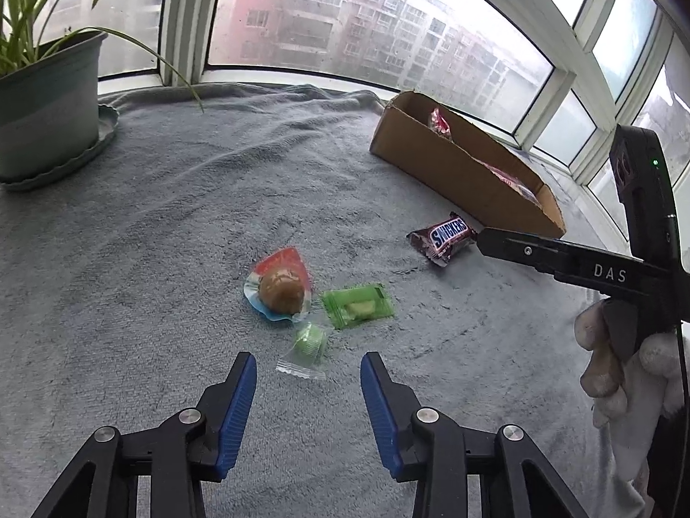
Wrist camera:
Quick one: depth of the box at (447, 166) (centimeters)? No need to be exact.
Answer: 27 cm
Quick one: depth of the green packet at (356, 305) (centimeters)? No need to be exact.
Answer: 18 cm
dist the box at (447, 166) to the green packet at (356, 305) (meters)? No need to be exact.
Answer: 0.20 m
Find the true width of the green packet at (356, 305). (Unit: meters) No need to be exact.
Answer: 0.02 m
